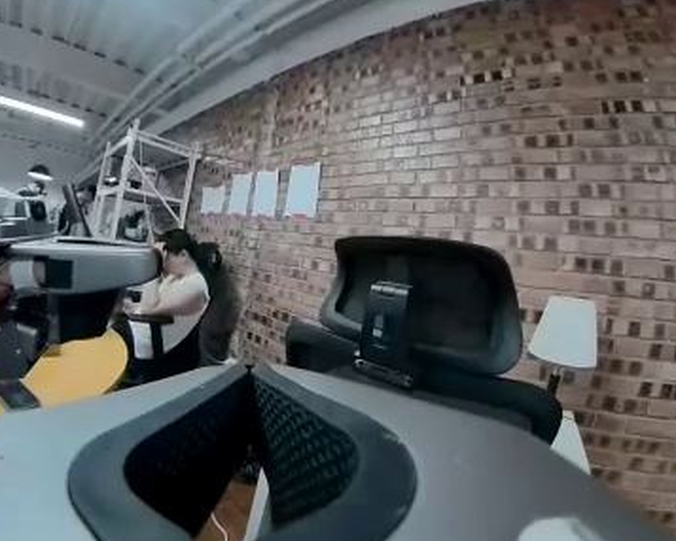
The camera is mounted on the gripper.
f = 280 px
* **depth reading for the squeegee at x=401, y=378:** no squeegee in this image
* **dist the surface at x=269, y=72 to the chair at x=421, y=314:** 198cm
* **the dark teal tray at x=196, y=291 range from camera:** not in the image
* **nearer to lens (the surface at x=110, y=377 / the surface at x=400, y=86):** the surface at x=110, y=377
